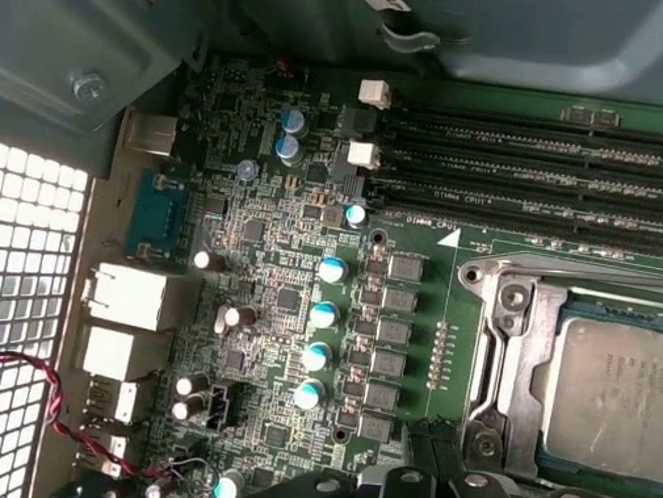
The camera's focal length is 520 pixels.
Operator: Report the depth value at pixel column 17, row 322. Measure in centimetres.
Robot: 13.5 cm
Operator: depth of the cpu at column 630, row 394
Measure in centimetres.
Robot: 15.1 cm
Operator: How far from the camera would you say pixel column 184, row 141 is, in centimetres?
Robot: 16.9 cm
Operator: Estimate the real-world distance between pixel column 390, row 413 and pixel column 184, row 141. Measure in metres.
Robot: 0.111 m
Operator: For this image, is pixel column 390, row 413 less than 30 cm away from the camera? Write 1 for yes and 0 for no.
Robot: 1
